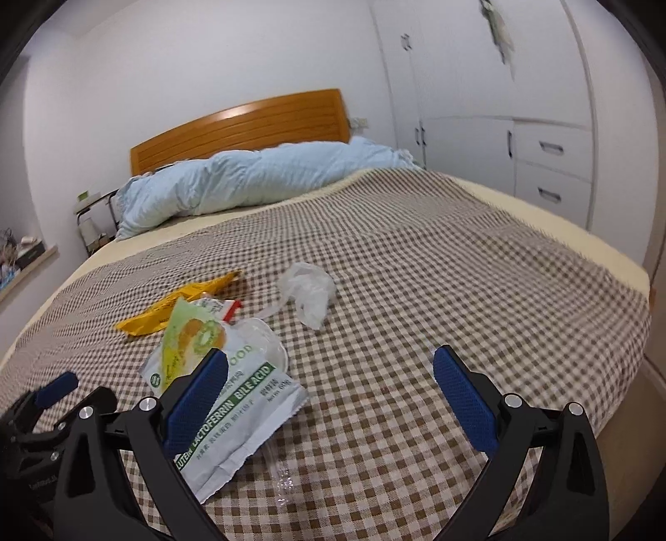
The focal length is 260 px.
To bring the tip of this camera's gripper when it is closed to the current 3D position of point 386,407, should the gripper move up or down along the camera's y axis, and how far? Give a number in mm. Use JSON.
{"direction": "down", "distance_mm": 65}

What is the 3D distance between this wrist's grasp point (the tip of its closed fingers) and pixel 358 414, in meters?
0.086

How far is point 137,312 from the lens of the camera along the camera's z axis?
0.367 meters

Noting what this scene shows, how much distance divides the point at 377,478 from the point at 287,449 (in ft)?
0.224

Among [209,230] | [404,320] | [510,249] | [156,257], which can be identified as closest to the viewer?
[404,320]

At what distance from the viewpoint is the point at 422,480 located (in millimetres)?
118

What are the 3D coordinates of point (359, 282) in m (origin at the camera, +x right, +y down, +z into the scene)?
(0.037, 0.009, 0.338)

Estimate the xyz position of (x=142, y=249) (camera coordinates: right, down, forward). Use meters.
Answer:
(-0.700, -0.098, 0.761)

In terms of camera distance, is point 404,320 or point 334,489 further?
point 404,320

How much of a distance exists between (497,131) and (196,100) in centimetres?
205.7

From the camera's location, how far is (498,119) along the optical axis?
2.836ft

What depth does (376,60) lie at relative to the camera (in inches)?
62.20

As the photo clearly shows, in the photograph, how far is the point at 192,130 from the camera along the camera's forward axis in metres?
1.516

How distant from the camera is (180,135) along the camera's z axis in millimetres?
1504

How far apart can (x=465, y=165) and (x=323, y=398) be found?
4.965 feet

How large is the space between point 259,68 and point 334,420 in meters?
2.229

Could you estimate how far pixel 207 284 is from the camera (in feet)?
1.213

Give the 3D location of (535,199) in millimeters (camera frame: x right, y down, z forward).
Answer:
(913, -338, 836)

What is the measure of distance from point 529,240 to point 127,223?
5.180 feet

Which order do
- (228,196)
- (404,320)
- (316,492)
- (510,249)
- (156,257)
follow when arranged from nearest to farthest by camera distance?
1. (316,492)
2. (404,320)
3. (510,249)
4. (156,257)
5. (228,196)

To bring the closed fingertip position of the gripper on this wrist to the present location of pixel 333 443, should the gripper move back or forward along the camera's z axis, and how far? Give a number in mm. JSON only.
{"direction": "forward", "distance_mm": 26}

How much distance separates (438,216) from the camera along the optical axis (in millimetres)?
497

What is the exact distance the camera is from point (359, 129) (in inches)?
72.97

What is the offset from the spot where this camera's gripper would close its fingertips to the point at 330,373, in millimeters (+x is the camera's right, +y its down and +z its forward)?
(-2, 51, 87)

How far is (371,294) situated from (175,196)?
1.022 meters

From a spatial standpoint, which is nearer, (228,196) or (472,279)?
(472,279)
